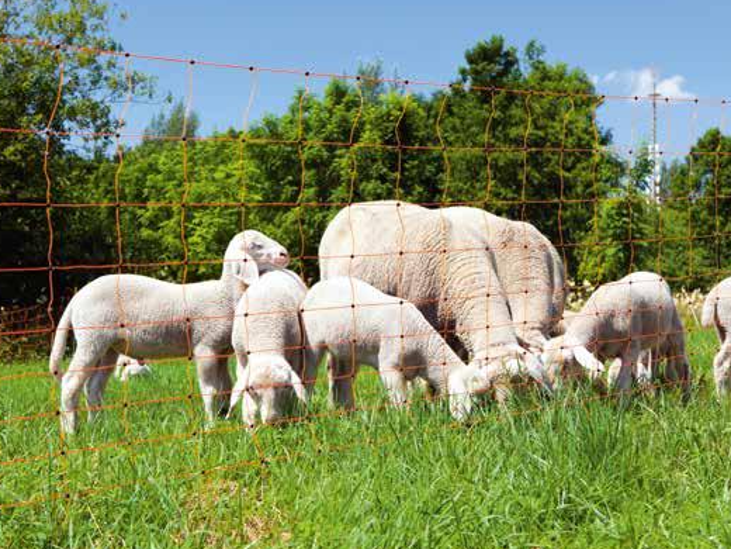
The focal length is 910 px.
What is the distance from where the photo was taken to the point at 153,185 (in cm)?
3385

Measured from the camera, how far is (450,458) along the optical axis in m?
4.87

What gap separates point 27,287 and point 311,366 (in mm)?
17355

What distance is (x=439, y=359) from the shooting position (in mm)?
6658

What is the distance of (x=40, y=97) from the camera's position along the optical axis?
69.5 ft

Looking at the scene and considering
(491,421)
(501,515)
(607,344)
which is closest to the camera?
(501,515)

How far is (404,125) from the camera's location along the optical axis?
29.1 m

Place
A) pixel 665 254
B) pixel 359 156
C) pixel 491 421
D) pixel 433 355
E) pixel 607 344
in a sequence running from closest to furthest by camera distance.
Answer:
pixel 491 421
pixel 433 355
pixel 607 344
pixel 359 156
pixel 665 254

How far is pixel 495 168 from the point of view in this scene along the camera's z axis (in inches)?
1096

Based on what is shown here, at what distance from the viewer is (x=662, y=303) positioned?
8.41 m

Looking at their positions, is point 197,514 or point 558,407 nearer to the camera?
point 197,514

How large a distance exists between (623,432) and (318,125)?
26.6m

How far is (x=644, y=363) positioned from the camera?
9.05m

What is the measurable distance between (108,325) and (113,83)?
2210 centimetres

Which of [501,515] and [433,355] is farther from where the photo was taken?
[433,355]

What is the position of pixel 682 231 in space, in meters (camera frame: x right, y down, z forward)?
(10.61, -1.44, 30.72)

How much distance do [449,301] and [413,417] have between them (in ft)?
7.89

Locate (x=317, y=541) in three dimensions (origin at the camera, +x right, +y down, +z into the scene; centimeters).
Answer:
(-21, 113, 386)

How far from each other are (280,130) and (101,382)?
2758cm

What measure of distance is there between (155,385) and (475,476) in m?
5.79

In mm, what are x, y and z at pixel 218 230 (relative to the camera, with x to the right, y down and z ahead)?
(-4397, -1325, 27217)

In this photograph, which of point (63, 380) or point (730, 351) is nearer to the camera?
point (63, 380)

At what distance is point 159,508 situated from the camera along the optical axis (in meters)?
4.42
